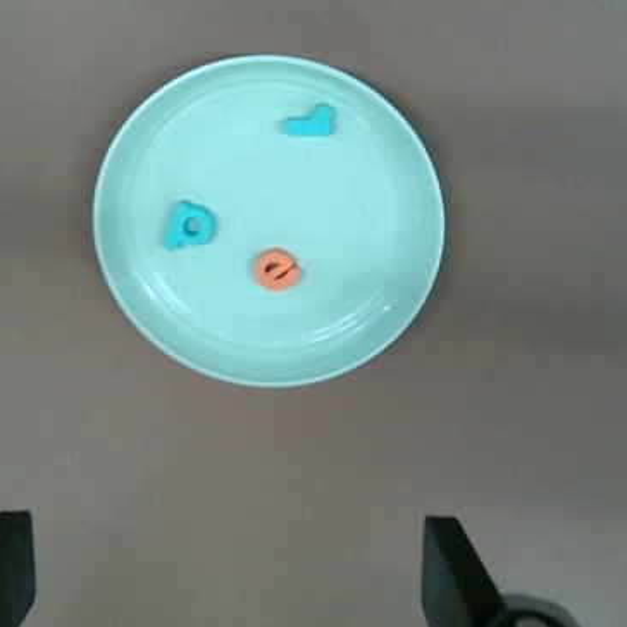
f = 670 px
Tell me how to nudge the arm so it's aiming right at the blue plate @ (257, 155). 0.0 in right, 4.3 in up
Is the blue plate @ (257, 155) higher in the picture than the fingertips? yes
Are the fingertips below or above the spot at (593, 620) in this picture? above
